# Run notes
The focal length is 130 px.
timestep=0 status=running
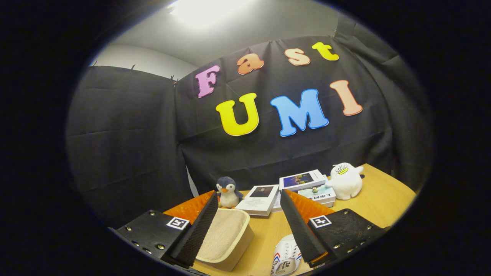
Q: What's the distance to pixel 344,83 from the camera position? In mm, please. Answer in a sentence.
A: Its depth is about 630 millimetres.
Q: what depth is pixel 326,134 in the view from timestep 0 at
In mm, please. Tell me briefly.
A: 746 millimetres, roughly.
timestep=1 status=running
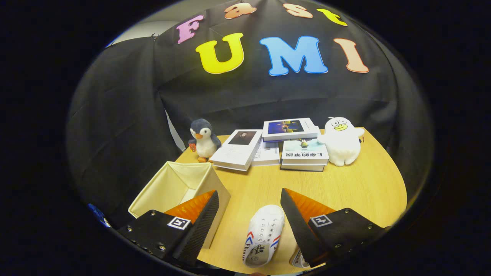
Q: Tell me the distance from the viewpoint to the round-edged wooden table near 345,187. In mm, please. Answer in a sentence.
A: That's 302 millimetres.
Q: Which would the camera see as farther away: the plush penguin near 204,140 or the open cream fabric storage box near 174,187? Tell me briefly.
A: The plush penguin, I'd say.
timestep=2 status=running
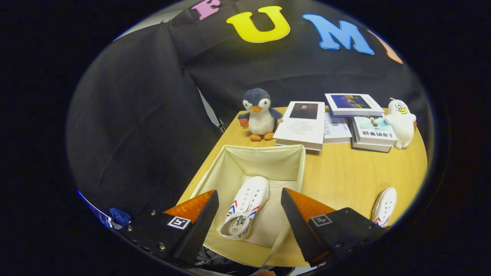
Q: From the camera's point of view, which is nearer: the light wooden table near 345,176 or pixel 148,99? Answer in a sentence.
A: That's the light wooden table near 345,176.
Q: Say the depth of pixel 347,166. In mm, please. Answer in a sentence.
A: That's 296 millimetres.
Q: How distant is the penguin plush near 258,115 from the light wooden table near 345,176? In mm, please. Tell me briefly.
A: approx 393 millimetres
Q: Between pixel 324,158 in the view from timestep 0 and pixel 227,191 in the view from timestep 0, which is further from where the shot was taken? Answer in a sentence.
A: I think pixel 324,158 in the view from timestep 0.
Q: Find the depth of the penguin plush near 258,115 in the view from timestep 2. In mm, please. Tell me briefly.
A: Around 474 millimetres.
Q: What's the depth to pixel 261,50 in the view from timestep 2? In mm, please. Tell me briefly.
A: Close to 515 millimetres.
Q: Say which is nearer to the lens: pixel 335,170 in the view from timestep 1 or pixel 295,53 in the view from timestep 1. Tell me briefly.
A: Closer: pixel 335,170 in the view from timestep 1
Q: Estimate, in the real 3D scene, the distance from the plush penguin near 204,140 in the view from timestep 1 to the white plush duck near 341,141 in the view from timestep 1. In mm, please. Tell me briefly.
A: Straight line: 576 millimetres.
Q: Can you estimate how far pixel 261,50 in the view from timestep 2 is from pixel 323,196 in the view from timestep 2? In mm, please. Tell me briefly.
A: Roughly 814 millimetres.
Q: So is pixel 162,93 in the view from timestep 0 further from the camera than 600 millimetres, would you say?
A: yes
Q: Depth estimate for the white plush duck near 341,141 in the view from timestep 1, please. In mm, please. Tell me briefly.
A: Depth: 360 millimetres.
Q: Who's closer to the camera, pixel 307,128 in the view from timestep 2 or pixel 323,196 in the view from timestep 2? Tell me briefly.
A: pixel 323,196 in the view from timestep 2
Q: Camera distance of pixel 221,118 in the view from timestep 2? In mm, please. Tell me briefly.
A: Approximately 1097 millimetres.
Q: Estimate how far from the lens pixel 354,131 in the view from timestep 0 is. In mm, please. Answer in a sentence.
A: It's about 661 millimetres away.
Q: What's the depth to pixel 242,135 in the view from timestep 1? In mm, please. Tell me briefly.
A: 641 millimetres.
